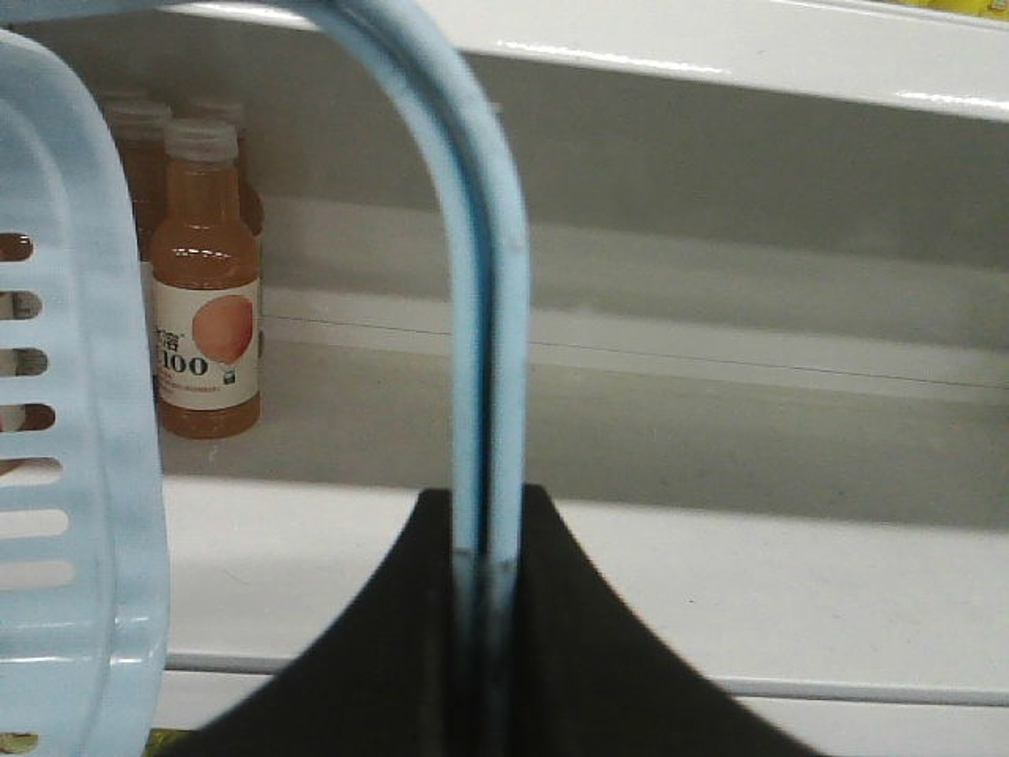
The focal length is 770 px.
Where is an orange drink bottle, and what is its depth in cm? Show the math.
Position in the image: (207, 284)
Opposite edges: (200, 119), (211, 438)
Apparent size = sqrt((211 - 200)**2 + (438 - 119)**2) = 319 px
True size ~ 19.1 cm
Distance = focal length * true size / apparent size = 770 * 19.1 / 319 = 46.1 cm
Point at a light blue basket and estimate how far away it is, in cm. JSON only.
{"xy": [71, 458], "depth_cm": 21.8}
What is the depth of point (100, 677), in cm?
23.5
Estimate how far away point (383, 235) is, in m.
0.583
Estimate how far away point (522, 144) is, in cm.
57.9
